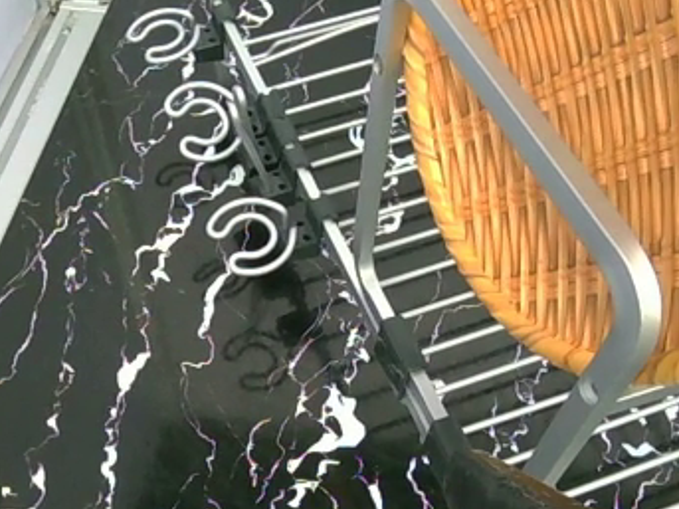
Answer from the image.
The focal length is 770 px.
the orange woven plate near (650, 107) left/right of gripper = Right
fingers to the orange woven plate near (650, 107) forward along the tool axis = 0.090m
